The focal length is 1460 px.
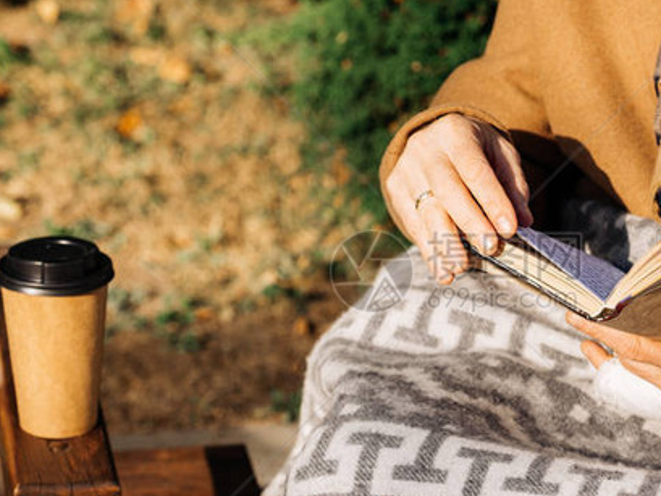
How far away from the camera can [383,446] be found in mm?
2143

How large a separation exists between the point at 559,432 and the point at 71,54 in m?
3.74

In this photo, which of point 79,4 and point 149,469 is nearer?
point 149,469

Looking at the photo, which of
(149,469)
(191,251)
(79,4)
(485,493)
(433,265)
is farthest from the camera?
(79,4)

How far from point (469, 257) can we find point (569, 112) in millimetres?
443

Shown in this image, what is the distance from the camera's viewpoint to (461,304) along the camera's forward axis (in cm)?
251

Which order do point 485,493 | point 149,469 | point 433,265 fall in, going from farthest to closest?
point 149,469
point 433,265
point 485,493

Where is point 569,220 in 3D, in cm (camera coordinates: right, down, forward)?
(46, -5, 276)

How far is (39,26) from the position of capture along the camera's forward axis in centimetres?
583

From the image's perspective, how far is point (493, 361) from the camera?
7.99ft

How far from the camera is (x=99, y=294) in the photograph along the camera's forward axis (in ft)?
7.14

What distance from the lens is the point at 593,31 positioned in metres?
2.68

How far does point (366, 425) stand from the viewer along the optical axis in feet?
7.17

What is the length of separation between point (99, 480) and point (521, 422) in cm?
67

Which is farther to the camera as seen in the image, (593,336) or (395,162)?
(395,162)

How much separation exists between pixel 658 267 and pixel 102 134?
3.54 m

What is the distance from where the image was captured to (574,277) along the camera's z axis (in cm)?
205

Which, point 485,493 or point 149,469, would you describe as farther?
point 149,469

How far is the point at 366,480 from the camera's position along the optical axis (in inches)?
83.0

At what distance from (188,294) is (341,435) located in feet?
7.87

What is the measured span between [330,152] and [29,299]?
100.0 inches

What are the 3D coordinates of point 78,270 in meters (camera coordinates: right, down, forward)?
(-0.36, 0.03, 2.13)

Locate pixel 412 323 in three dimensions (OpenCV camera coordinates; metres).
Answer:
(0.14, 0.13, 2.50)
